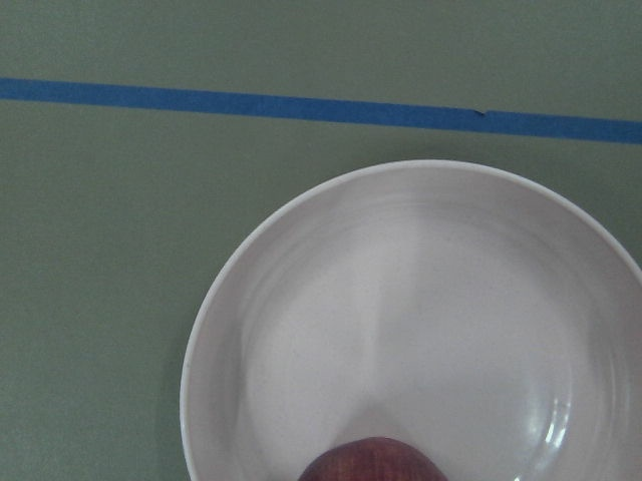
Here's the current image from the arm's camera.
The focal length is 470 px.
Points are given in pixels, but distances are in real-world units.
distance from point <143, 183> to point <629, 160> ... 0.219 meters
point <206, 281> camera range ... 0.217 meters
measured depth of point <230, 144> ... 0.214 meters
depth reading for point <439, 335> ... 0.206 meters
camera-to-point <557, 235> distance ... 0.189 meters
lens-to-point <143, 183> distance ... 0.217 meters
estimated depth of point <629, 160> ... 0.204 meters
